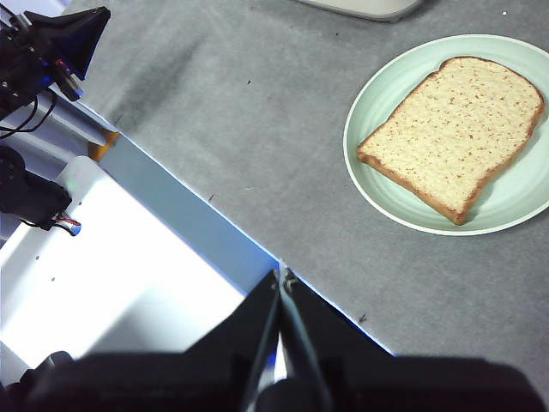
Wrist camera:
Say the depth of the spot at pixel (x=389, y=21). (Unit: cm) No need to be exact.
Answer:
43 centimeters
Checking: how far is the spot at pixel (x=410, y=245) from the spot at pixel (x=202, y=348) in cm? No need to be exact.
Answer:
30 centimeters
Checking: how far is the spot at pixel (x=98, y=249) from my camera right now in cm? No need to be exact.
Answer:
49 centimeters
Along the viewing direction, how far away is the spot at pixel (x=203, y=106) in cm? No need to be exact.
Answer:
51 centimeters
Measure the straight-line distance from the spot at pixel (x=203, y=106) to the spot at pixel (x=389, y=21). (Unit: cm) No need to be exact.
Answer:
25 centimeters
how far away is the spot at pixel (x=410, y=245) from the camera in this shot
(Unit: cm) No need to be exact.
Answer:
35 centimeters
